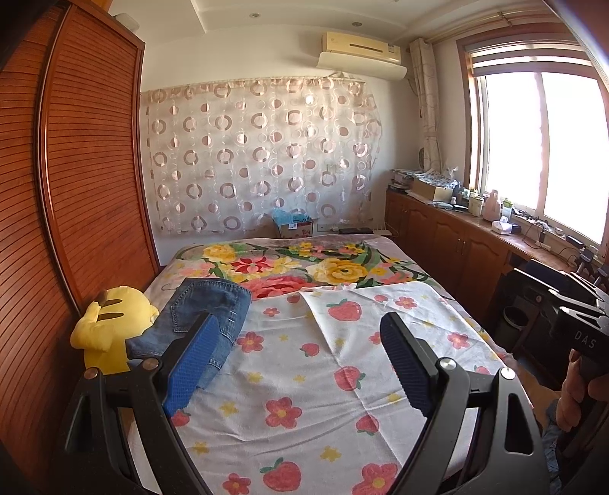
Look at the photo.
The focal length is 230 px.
Tell me how far into the scene the yellow plush toy sits, measured from the camera. A rough figure will do. Write "unknown" for anything that's not in the picture.
Answer: 0.5 meters
How far is the point at (333, 178) from me, looking through this camera? A rough figure will do.
Answer: 2.1 meters
Verify: the point at (315, 112) has smaller depth from the camera than the point at (150, 376).
Answer: no
Report the point-to-point distance between the cardboard box near (294, 229) and the point at (407, 243). A rough figure will do. Write "unknown" for anything that's not in the picture.
Answer: 1.1 meters
Point to the strawberry-print sheet. Write "unknown" for anything that's not in the picture.
Answer: (342, 365)
